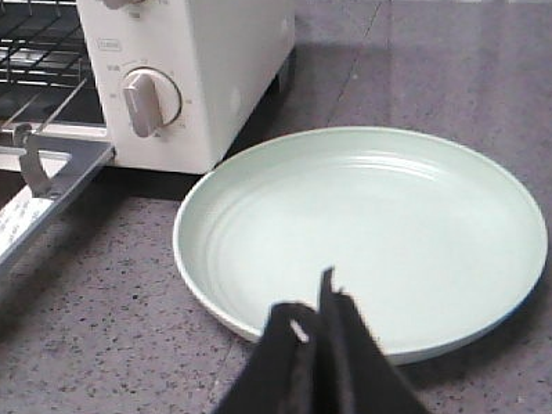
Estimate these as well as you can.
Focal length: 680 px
I'd like the distance from the camera to pixel (527,148). No need to be exact.
462 mm
between pixel (46,51) and pixel (215,266) which is further from camera
Pixel (46,51)
Say the depth of pixel (204,241). No need to be exact.
379 mm
Work out how far pixel (545,130) is from the camera's viewpoint. No need to be exact.
479 mm
hey which is further back, pixel (530,364) or pixel (490,240)
Pixel (490,240)
How far is pixel (215,266) from pixel (527,148)? No need to be exact.
236 mm
What's the as-the-crow-flies distance from pixel (46,51) to pixel (545,130)? No need to be exact.
377 mm
